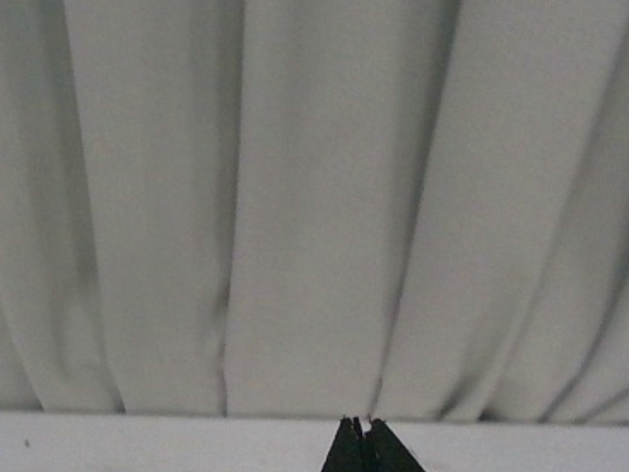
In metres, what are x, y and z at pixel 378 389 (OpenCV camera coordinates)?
(0.043, 0.103, 0.455)

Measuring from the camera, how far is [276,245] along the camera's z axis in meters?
0.374

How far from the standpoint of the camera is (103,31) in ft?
0.982

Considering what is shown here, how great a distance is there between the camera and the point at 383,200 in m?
0.366

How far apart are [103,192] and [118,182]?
0.011 metres

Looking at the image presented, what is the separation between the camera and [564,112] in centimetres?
31.7

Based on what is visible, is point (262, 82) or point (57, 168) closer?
point (262, 82)

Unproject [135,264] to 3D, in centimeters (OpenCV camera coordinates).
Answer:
(-10.0, 1.6, 37.6)

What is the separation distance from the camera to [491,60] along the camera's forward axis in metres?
0.310

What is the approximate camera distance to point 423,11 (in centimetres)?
31.8

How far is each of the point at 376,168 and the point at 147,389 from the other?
22.3cm

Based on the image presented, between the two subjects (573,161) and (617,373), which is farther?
(617,373)

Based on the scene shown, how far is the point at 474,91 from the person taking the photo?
319 mm

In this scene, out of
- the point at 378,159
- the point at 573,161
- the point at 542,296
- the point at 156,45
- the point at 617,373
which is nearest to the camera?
the point at 156,45

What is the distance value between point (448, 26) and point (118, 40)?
151mm

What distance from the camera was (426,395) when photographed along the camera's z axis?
45.7cm

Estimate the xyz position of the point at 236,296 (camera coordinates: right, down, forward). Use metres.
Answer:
(-0.046, 0.036, 0.395)

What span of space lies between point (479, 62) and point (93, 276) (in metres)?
0.244

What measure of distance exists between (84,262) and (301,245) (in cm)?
12.9

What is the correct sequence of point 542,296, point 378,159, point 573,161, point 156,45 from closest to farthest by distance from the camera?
1. point 156,45
2. point 573,161
3. point 378,159
4. point 542,296

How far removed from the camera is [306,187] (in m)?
0.355

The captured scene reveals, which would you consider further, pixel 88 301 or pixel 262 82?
pixel 88 301

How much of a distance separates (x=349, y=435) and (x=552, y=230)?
290 millimetres
